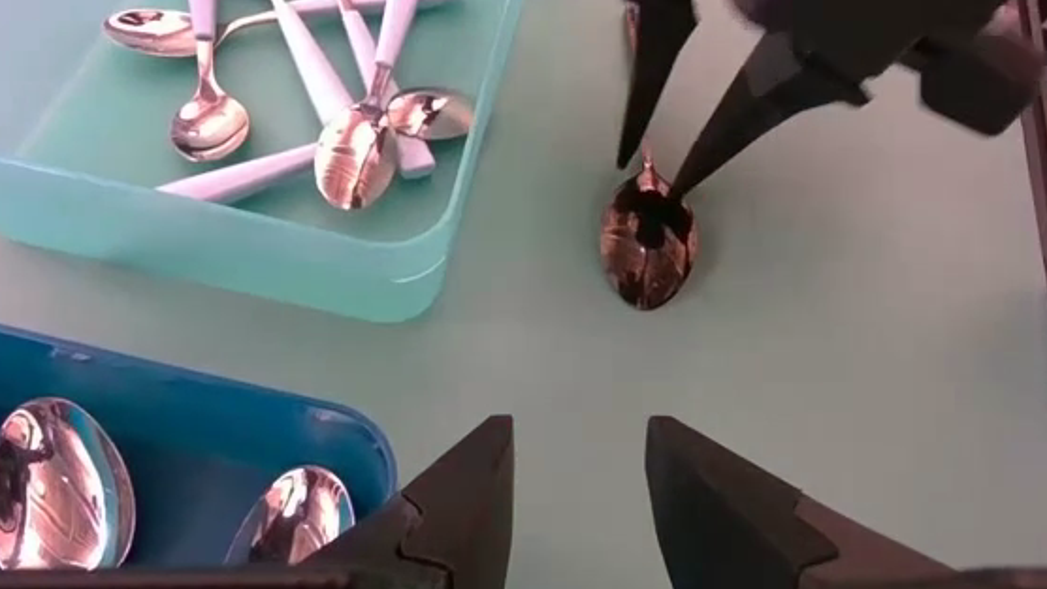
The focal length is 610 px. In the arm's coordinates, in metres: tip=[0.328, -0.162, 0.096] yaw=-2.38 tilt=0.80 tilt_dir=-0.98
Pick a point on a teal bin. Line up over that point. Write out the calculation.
Teal bin: pixel (46, 104)
Where the gripper would land: (508, 523)
Error right in the picture ≈ -0.188 m
Error up in the picture ≈ 0.159 m
Picture right, in the arm's axes = (cos(yaw), sin(yaw)) = (cos(-2.38), sin(-2.38)) = (-0.724, -0.690)
Picture up, in the arm's axes = (-sin(yaw), cos(yaw)) = (0.690, -0.724)
Move = error right * picture right + error up * picture up = -0.188 * (-0.724, -0.690) + 0.159 * (0.690, -0.724) = (0.246, 0.015) m
Target = tip + move = (0.328, -0.162) + (0.246, 0.015) = (0.574, -0.147) m
Distance to move = sqrt(0.246^2 + 0.015^2) = 0.246 m
Lined up to begin with (within 0.02 m)? 0.246 >= 0.02, so no
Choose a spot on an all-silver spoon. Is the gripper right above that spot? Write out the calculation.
All-silver spoon: pixel (648, 224)
Where the gripper would land: (508, 523)
Error right in the picture ≈ 0.052 m
Error up in the picture ≈ 0.112 m
Picture right, in the arm's axes = (cos(yaw), sin(yaw)) = (cos(-2.38), sin(-2.38)) = (-0.724, -0.690)
Picture up, in the arm's axes = (-sin(yaw), cos(yaw)) = (0.690, -0.724)
Move = error right * picture right + error up * picture up = 0.052 * (-0.724, -0.690) + 0.112 * (0.690, -0.724) = (0.040, -0.117) m
Target = tip + move = (0.328, -0.162) + (0.040, -0.117) = (0.368, -0.279) m
Distance to move = sqrt(0.040^2 + (-0.117)^2) = 0.124 m
Lined up (within 0.02 m)? 0.124 >= 0.02, so no
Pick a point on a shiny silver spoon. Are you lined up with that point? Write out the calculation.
Shiny silver spoon: pixel (59, 486)
Where the gripper would land: (508, 523)
Error right in the picture ≈ -0.127 m
Error up in the picture ≈ 0.005 m
Picture right, in the arm's axes = (cos(yaw), sin(yaw)) = (cos(-2.38), sin(-2.38)) = (-0.724, -0.690)
Picture up, in the arm's axes = (-sin(yaw), cos(yaw)) = (0.690, -0.724)
Move = error right * picture right + error up * picture up = -0.127 * (-0.724, -0.690) + 0.005 * (0.690, -0.724) = (0.095, 0.084) m
Target = tip + move = (0.328, -0.162) + (0.095, 0.084) = (0.423, -0.078) m
Distance to move = sqrt(0.095^2 + 0.084^2) = 0.127 m
Lined up (within 0.02 m)? 0.127 >= 0.02, so no
